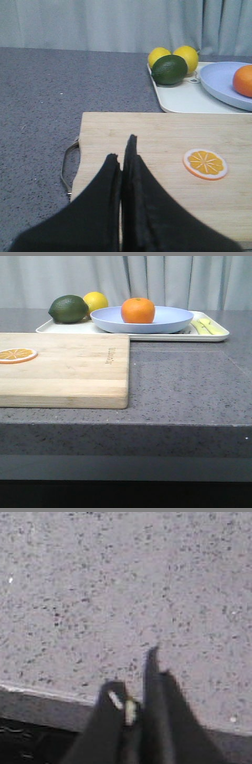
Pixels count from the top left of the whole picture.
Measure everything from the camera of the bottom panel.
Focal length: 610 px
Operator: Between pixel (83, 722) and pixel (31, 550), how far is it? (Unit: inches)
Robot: 4 in
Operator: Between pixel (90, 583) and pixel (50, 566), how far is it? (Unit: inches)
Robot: 1 in
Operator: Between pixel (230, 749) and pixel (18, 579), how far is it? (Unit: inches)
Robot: 5 in
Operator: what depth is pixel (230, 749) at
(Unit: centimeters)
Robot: 29 cm
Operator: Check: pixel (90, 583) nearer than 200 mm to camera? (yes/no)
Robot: no
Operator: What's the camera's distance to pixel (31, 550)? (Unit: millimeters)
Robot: 326 mm
